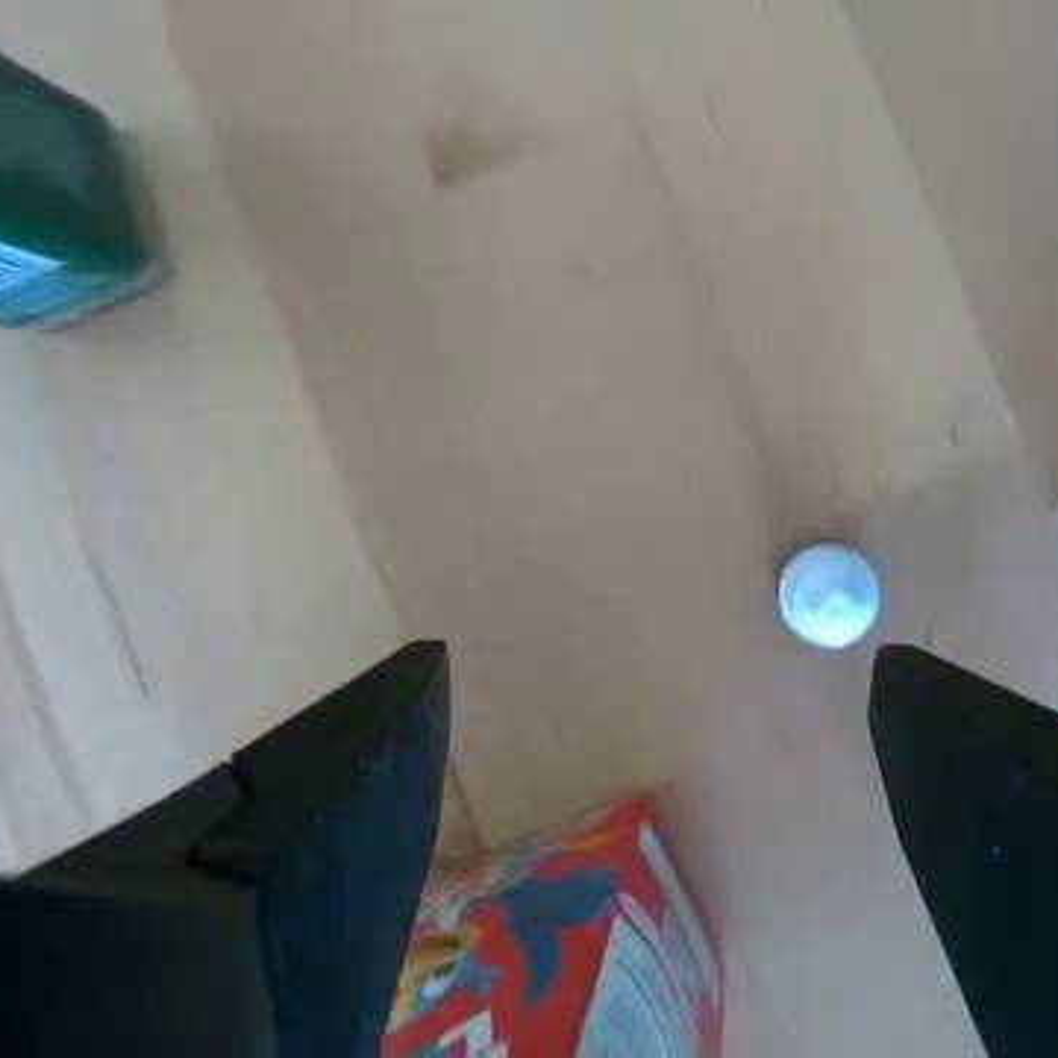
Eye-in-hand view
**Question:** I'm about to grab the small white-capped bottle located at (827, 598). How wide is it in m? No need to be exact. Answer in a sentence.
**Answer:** I'd put it at 0.02 m.

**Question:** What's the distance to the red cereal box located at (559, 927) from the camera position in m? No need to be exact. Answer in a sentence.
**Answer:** The camera is 0.15 m from the red cereal box located at (559, 927).

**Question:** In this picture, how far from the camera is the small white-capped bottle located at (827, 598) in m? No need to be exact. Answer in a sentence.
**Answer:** The small white-capped bottle located at (827, 598) sits about 0.17 m away.

